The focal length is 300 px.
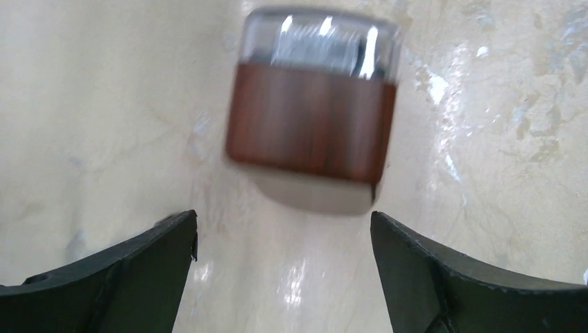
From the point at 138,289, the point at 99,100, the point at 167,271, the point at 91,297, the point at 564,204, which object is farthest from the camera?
the point at 99,100

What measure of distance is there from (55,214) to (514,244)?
0.43m

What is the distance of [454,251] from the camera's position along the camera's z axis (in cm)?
9.2

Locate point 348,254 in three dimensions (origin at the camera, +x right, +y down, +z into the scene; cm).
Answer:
(4.4, 7.5, 26.1)

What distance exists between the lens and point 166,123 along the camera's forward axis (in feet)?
0.92

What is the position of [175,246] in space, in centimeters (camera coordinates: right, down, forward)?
(-5.0, 3.2, 12.1)

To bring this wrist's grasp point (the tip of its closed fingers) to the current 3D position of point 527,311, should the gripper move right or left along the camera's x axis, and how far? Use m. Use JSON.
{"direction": "right", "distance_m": 0.046}

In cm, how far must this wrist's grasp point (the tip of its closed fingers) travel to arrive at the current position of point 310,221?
12.0

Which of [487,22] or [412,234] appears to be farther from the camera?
[487,22]

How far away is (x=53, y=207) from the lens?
0.29m

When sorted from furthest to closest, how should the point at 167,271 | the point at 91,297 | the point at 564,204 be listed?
the point at 564,204 → the point at 167,271 → the point at 91,297

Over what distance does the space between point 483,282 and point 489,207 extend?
0.22 meters

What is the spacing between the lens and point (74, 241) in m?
0.29

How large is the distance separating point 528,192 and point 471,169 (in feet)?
0.16

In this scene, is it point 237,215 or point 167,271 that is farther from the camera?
point 237,215

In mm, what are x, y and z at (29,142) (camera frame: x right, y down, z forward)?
(-271, -27, 296)

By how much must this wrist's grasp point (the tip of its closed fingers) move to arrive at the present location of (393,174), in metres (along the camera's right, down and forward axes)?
(0.090, -0.020, 0.109)

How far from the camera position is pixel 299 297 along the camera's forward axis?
266 mm

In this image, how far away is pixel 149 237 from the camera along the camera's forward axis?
10.6 cm

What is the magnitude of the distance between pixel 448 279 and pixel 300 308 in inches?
8.60

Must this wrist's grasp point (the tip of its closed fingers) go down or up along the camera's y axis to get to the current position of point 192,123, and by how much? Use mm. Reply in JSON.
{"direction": "up", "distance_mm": 67}

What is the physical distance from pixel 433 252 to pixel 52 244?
0.35m

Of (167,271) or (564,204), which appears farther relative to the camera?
(564,204)

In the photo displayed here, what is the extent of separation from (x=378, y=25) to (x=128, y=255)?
0.810 ft

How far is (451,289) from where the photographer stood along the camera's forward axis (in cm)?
7.2

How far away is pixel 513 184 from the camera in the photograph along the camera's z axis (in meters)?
0.25

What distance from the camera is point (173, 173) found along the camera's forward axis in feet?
0.92
